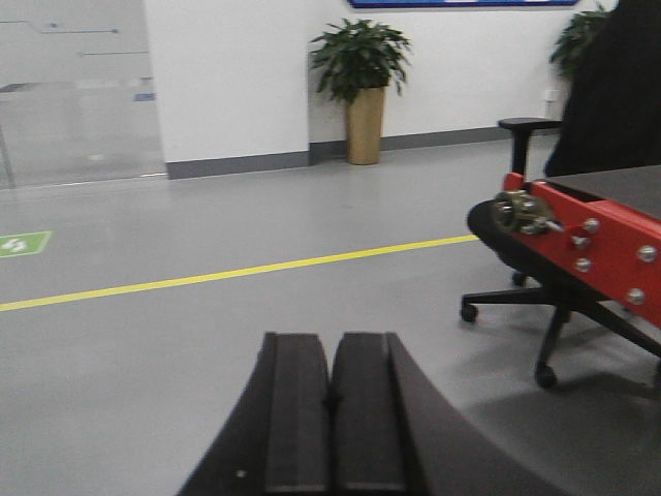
depth reading for the surface at (498,297): 1.8m
the surface at (174,283) or the red-edged platform @ (594,233) farther away: The surface at (174,283)
point-to-point distance the red-edged platform @ (594,233)–the surface at (209,231): 2.1m
the surface at (67,398) distance from viewpoint: 1.5m
the surface at (163,277) observed depth: 2.1m
